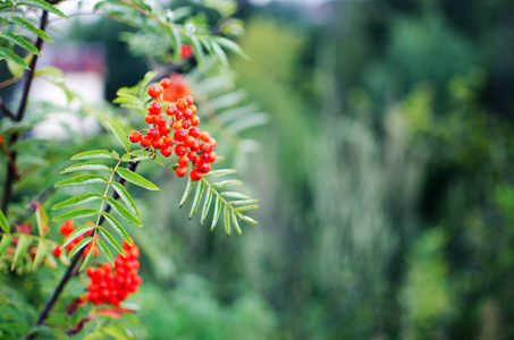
A ruler laid along the green leaf at pixel 77,201 would read about 36 millimetres.
The camera sees the rowan berry bunch at pixel 182,134 at a depth of 407 millimetres.
